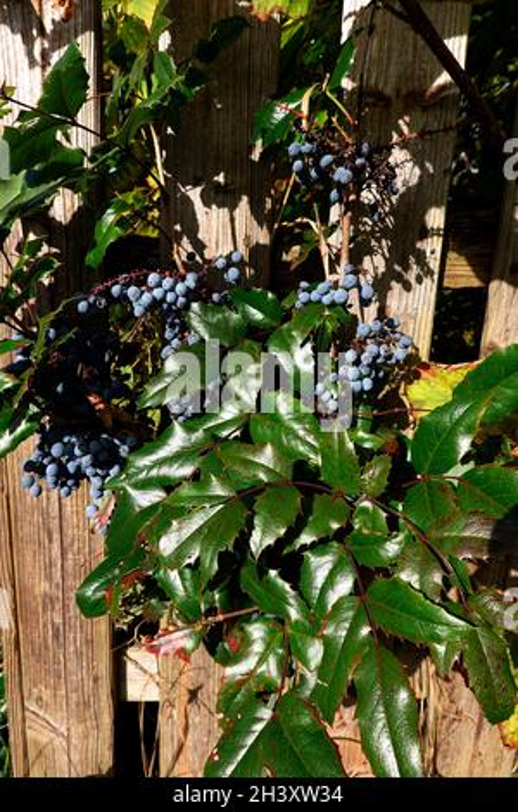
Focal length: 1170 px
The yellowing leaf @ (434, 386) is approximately 3.3 cm in width.
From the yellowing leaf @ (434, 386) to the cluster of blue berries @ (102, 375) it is 24.4 cm.
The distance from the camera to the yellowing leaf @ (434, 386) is 86.6 cm.
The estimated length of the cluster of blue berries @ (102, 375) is 20.8 cm.
